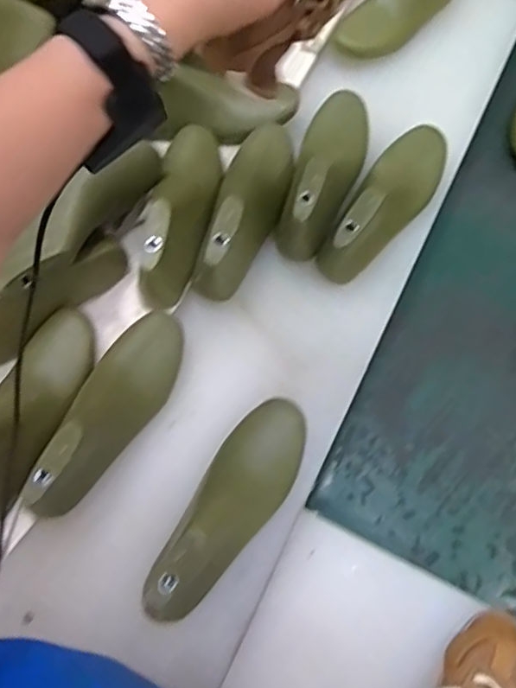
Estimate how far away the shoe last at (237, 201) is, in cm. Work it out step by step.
Edges: (278, 124), (214, 301)
True size ≈ 21.8 cm
Size in the image = √((278 - 214)² + (301 - 124)²) = 188 px
Focal length ≈ 570 px
Distance = focal length × true size / size in the image = 570 × 21.8 / 188 = 66.1 cm
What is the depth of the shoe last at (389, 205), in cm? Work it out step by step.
Edges: (439, 130), (331, 282)
True size ≈ 21.8 cm
Size in the image = √((439 - 331)² + (282 - 130)²) = 186 px
Distance = focal length × true size / size in the image = 570 × 21.8 / 186 = 66.8 cm
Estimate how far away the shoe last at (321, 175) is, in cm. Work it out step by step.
Edges: (352, 91), (295, 261)
True size ≈ 21.1 cm
Size in the image = √((352 - 295)² + (261 - 91)²) = 179 px
Distance = focal length × true size / size in the image = 570 × 21.1 / 179 = 67.2 cm
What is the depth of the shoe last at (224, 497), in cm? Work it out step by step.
Edges: (293, 402), (167, 623)
True size ≈ 24.1 cm
Size in the image = √((293 - 167)² + (623 - 402)²) = 254 px
Distance = focal length × true size / size in the image = 570 × 24.1 / 254 = 54.1 cm
